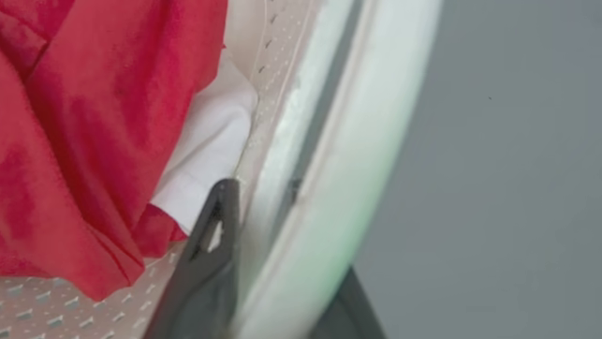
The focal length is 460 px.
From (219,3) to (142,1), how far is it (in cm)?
3.8

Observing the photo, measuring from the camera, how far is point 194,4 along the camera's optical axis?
0.227 m

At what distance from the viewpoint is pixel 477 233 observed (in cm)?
29.8

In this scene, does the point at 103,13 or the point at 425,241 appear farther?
the point at 425,241

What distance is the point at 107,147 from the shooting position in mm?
214

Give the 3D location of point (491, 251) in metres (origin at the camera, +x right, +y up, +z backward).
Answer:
(0.116, -0.051, -0.297)

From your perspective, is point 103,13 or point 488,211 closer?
point 103,13

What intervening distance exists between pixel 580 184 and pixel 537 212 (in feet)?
0.115

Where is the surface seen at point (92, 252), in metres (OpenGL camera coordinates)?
(-0.090, -0.036, -0.192)

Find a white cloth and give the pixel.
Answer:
(211, 141)

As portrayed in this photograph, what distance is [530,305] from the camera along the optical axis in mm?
297

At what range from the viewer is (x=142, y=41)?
0.719ft

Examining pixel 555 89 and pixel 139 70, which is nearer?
pixel 139 70

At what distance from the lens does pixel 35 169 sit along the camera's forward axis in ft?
0.610

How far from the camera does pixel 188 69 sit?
222mm

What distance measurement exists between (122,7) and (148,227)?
0.107 meters

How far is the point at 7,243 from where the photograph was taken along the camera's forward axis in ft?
0.612

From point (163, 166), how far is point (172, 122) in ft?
0.071
